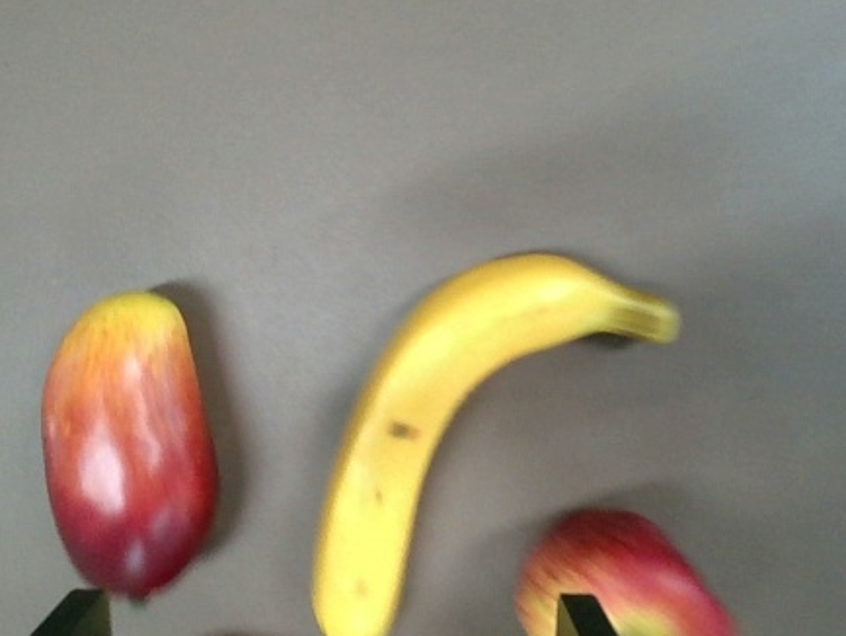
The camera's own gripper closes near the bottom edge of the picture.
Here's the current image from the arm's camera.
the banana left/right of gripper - right
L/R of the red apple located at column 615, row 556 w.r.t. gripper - right
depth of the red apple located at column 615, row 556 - 259 mm
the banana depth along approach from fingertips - 117 mm
